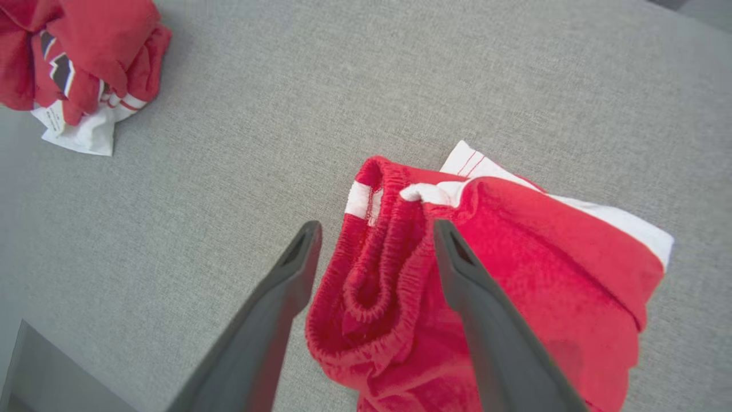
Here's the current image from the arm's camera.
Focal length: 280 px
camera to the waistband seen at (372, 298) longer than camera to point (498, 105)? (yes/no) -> No.
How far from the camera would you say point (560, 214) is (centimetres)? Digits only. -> 13.4
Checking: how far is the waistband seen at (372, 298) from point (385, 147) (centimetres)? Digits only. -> 10.8
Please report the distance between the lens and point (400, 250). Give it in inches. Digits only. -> 5.7
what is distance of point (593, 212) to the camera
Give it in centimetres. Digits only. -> 13.8
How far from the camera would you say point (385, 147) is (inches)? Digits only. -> 8.1
